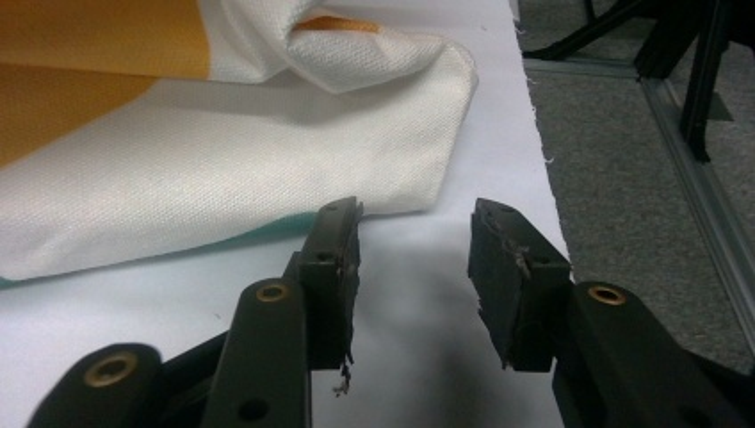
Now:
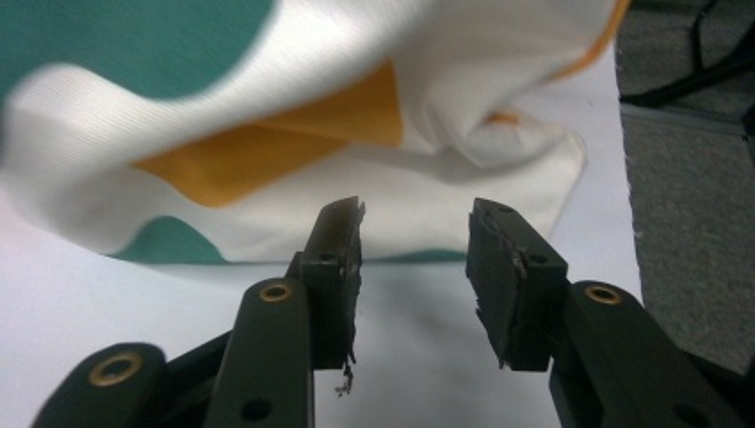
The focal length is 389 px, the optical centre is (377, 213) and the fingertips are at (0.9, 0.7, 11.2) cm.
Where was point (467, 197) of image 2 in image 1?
[331, 140]
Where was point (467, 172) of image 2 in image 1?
[328, 108]
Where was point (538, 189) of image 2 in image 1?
[422, 119]
